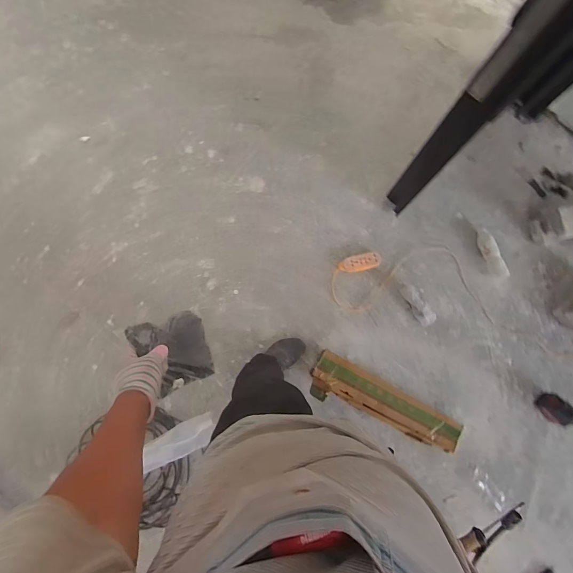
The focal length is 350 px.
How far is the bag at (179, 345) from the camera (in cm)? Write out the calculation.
Edges: (130, 326), (164, 397)
True size: about 16.1 cm
Size in pixels = sqrt((164 - 130)^2 + (397 - 326)^2) = 79 px
Distance from the camera = focal length * true size / size in pixels = 350 * 16.1 / 79 = 71.3 cm
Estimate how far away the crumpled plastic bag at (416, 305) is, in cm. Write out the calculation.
Edges: (404, 284), (431, 324)
True size: about 19.8 cm
Size in pixels = sqrt((431 - 404)^2 + (324 - 284)^2) = 48 px
Distance from the camera = focal length * true size / size in pixels = 350 * 19.8 / 48 = 144.4 cm
